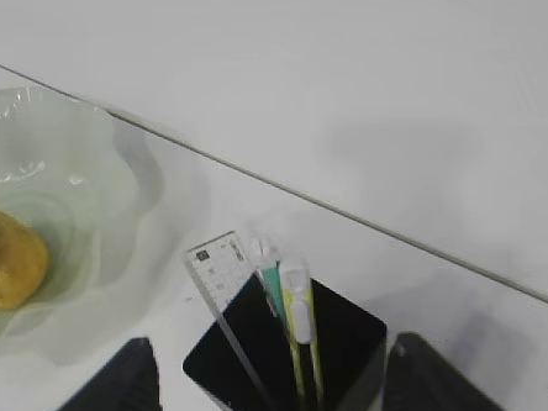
Query: Please tell me the depth of the ruler at <227, 293> as seen from the camera.
Result: That's 29.9 cm.
Query: Camera view: the ruler at <227, 293> left or right of the gripper?
Result: Left, no doubt.
